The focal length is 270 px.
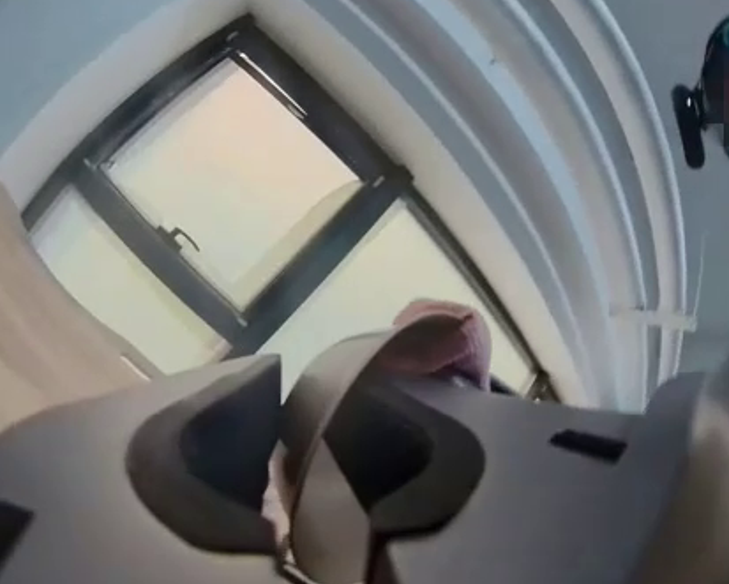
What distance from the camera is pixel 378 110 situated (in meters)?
0.779

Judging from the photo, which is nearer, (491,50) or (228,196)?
(491,50)

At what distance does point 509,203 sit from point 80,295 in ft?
5.290

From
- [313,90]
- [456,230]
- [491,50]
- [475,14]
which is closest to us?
[475,14]

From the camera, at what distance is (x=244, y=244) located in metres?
0.877

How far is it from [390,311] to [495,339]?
0.724m

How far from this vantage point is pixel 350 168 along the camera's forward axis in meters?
0.927

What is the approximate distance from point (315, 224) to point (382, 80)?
0.553m

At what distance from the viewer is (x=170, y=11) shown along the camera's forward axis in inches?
13.40

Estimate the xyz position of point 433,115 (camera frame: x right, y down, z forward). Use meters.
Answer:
(0.244, -0.536, 0.733)

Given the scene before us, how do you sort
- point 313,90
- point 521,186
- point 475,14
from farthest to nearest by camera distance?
point 521,186, point 313,90, point 475,14

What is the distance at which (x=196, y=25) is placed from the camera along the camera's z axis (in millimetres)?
471

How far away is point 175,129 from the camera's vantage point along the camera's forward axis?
0.672m

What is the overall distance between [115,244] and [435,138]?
1.141 metres

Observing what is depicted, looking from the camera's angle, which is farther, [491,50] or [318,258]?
[318,258]

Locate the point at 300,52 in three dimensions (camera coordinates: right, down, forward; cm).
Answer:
(-18.6, -85.8, 69.5)

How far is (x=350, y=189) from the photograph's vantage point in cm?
98.2

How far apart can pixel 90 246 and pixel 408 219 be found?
1260 millimetres

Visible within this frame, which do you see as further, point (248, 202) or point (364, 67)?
point (248, 202)

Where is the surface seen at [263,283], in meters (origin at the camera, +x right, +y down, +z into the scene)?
(-0.363, -0.023, 0.930)

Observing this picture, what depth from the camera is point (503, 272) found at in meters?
1.153

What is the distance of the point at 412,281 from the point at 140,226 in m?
1.085

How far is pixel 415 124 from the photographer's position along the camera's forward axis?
74.1 cm
